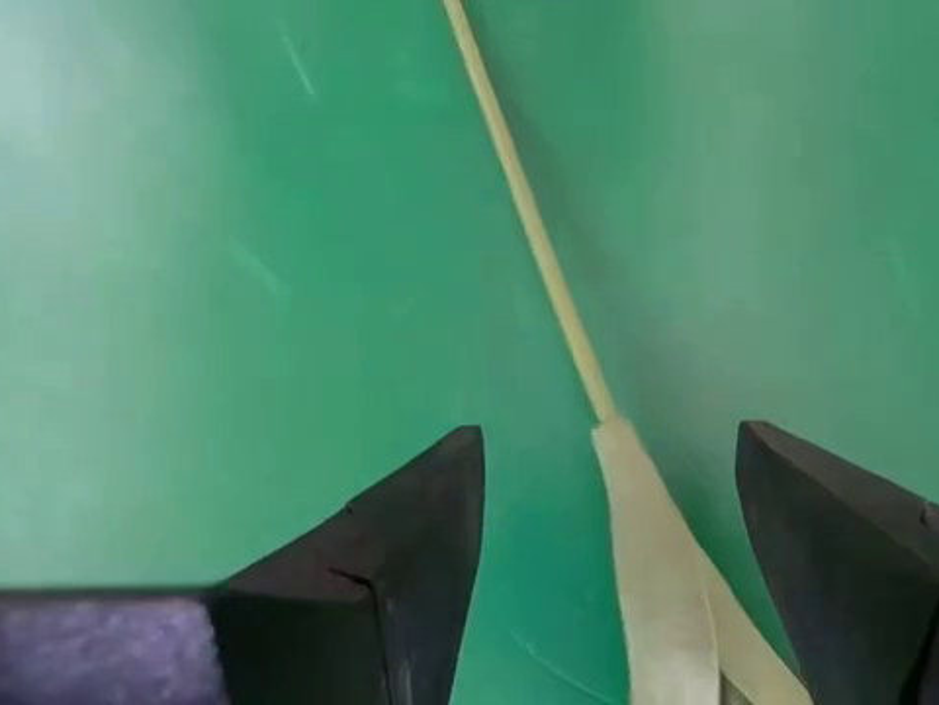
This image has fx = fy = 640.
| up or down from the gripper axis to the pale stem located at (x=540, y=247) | up |
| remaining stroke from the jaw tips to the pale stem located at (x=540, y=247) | 5.6 centimeters |
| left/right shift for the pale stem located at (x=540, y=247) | 1.1 centimeters to the left |
